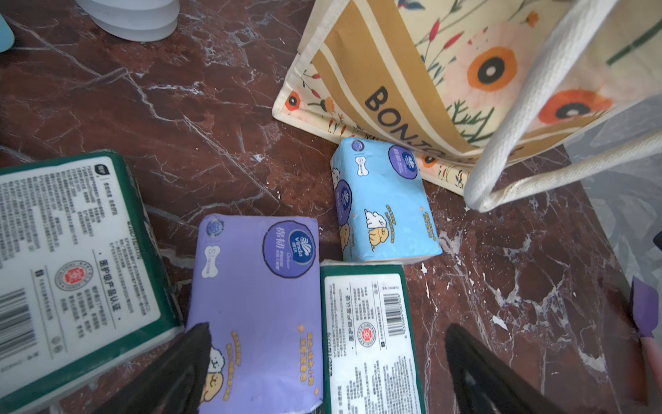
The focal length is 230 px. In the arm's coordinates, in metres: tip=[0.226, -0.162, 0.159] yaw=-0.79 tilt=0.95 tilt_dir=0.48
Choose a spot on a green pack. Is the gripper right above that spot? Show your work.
Green pack: pixel (365, 337)
Where the gripper would land: (284, 328)
Error right in the image: about 0.067 m
Error up in the image: about -0.007 m
Image right, in the arm's axes = (cos(yaw), sin(yaw)) = (cos(-0.79), sin(-0.79)) = (0.704, -0.710)
Image up, in the arm's axes = (-sin(yaw), cos(yaw)) = (0.710, 0.704)
Move = error right * image right + error up * image up = 0.067 * (0.704, -0.710) + (-0.007) * (0.710, 0.704) = (0.042, -0.052) m
New position = tip + move = (0.226, -0.162) + (0.042, -0.052) = (0.268, -0.214) m
Length of the move = sqrt(0.042^2 + (-0.052)^2) = 0.067 m
Lined up (within 0.02 m)? 0.067 >= 0.02, so no
